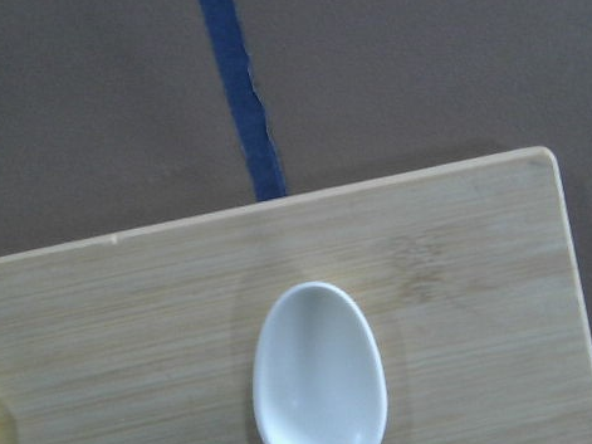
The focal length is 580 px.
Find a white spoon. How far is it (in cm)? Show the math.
Location: (317, 384)
Edge pixels: (254, 410), (386, 410)
Apparent size = 386 - 254 = 132 px
Actual size ≈ 3.3 cm
Distance from the camera = focal length · actual size / apparent size = 580 · 3.3 / 132 = 14.5 cm
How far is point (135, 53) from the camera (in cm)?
16.7
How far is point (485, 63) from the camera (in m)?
0.171
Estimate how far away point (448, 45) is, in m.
0.170
